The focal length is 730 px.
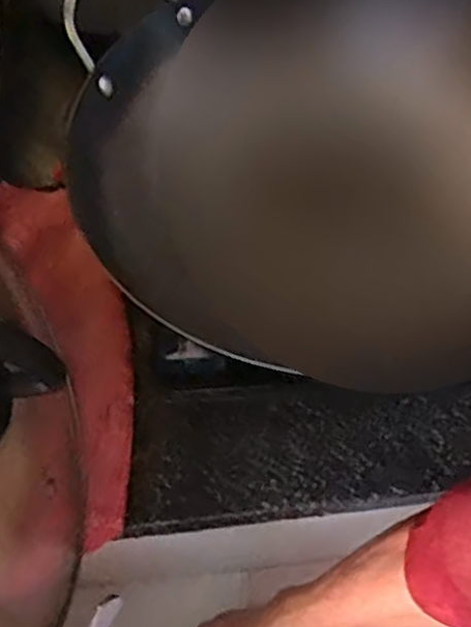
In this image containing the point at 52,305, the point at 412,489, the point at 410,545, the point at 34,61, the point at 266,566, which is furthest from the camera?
the point at 34,61

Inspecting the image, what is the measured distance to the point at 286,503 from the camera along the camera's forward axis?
0.48 m

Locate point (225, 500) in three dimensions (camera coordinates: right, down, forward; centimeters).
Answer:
(-0.6, 12.2, 48.3)

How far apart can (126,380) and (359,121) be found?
0.851 feet

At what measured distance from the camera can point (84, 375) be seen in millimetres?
519

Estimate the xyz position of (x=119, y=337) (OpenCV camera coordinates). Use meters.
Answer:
(-0.082, 0.017, 0.532)

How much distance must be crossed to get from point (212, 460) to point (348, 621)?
13.4cm

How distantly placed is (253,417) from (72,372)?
5.09 inches

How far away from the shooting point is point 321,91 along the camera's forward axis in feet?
1.73

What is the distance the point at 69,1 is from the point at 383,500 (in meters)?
0.39

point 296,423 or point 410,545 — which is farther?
point 296,423

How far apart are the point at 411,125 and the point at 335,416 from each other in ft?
0.74

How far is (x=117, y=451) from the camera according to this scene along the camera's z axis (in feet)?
1.65

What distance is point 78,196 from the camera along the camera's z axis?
0.47 meters

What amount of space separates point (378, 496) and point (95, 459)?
7.43 inches

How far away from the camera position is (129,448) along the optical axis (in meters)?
0.51

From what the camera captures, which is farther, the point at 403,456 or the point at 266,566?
the point at 266,566

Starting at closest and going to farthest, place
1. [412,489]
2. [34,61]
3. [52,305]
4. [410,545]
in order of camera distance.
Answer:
[410,545] < [412,489] < [52,305] < [34,61]

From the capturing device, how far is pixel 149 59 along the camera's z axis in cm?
51.7

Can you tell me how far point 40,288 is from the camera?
0.52 metres

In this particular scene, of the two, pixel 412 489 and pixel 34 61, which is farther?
pixel 34 61

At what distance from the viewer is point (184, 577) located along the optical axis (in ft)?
2.07

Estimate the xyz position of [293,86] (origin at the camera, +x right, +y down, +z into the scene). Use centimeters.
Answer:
(4.3, -17.0, 53.3)
